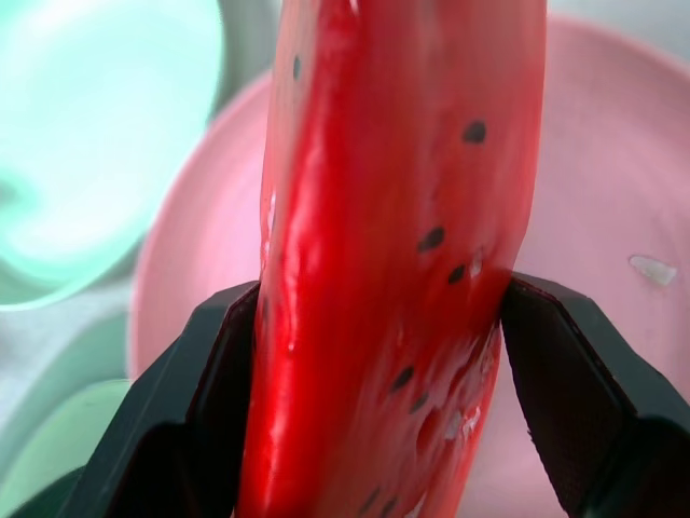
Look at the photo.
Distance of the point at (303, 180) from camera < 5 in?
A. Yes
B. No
A.

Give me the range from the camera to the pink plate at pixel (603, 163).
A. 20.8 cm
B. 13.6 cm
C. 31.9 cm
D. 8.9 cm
B.

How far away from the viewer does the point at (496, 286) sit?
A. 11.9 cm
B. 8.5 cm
B.

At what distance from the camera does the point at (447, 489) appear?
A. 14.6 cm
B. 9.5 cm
B.

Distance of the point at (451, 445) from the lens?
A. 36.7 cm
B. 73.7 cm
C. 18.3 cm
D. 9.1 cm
D.

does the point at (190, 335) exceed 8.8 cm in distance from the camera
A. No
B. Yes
A.

